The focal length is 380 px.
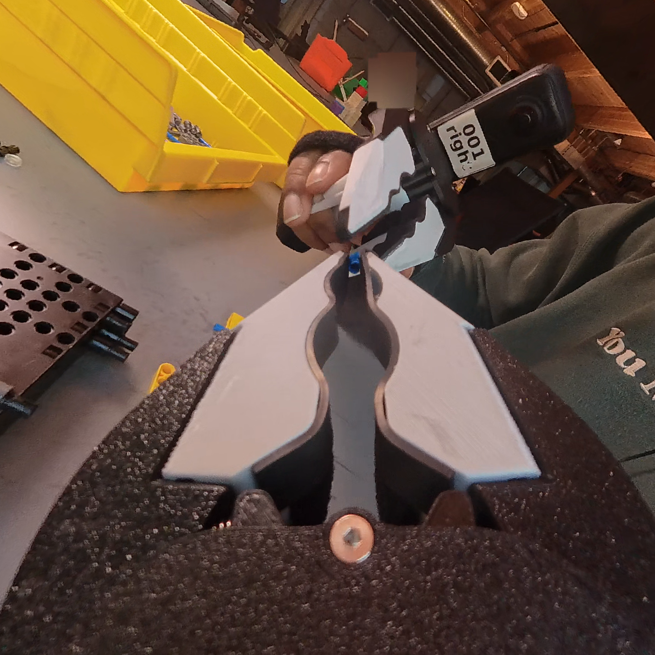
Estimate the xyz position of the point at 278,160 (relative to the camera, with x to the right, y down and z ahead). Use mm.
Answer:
(-50, -187, 413)

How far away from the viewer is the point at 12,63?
27.0cm

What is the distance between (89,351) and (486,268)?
363 mm

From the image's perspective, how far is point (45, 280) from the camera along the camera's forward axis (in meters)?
0.171

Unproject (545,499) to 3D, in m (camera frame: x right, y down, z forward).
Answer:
(0.035, 0.027, 0.060)

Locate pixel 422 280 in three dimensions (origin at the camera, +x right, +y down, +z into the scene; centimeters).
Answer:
(9.8, -4.9, 37.0)

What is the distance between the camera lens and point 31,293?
0.163 metres

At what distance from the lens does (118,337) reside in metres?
0.186

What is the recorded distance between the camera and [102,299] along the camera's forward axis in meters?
0.181

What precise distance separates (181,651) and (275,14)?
368.9 cm

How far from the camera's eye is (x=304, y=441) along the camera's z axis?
7.2cm

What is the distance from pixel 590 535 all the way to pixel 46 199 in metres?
0.294

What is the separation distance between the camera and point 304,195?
0.197 m

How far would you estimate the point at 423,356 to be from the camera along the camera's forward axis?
0.288 ft

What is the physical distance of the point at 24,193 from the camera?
0.756 feet

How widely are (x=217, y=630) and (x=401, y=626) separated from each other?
0.021 meters
